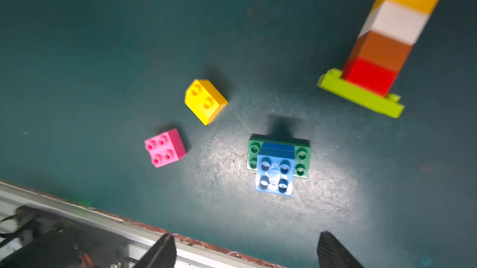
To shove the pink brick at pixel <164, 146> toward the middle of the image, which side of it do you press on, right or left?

left

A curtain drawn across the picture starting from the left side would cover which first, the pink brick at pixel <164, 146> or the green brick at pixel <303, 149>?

the pink brick

